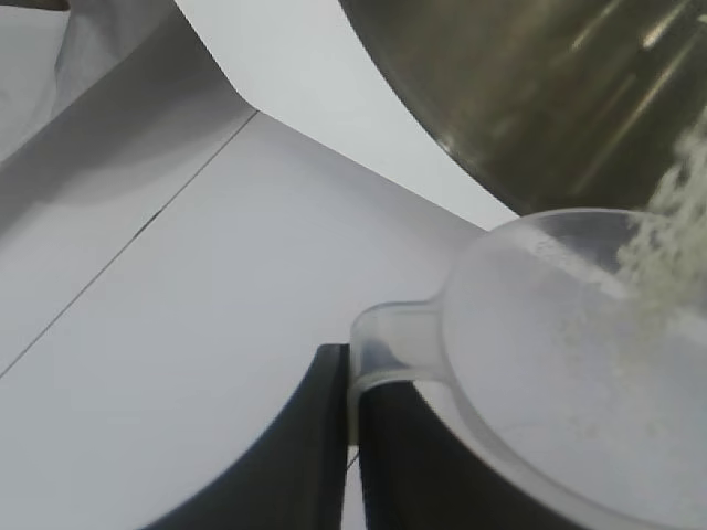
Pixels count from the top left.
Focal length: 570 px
Say the depth of point (165, 468).
Answer: 58.6 centimeters
What distance separates point (192, 470) from point (527, 504)?
Answer: 57.4 centimeters
Between the bowl near (552, 101) and point (109, 448), what's closest to the camera?
Answer: the bowl near (552, 101)
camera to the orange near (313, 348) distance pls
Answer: not in frame
